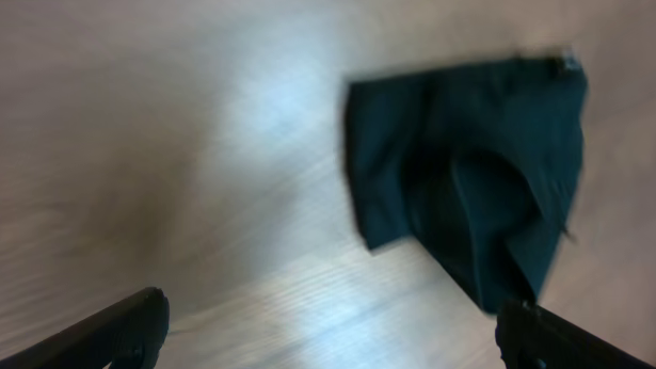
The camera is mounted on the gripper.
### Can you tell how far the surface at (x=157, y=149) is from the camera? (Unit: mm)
It's about 277 millimeters away.

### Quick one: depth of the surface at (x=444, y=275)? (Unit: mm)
The camera is 357 millimeters from the surface at (x=444, y=275).

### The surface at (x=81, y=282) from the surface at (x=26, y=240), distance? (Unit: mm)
Straight line: 50 millimeters.

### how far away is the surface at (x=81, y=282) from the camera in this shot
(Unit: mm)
276 millimeters or so.

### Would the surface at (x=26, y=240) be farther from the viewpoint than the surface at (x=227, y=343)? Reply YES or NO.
NO

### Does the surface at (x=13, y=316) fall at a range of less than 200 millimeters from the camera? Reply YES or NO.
NO

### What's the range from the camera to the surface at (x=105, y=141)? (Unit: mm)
About 268 millimeters.

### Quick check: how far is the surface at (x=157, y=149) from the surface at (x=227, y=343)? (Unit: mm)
Around 180 millimeters.

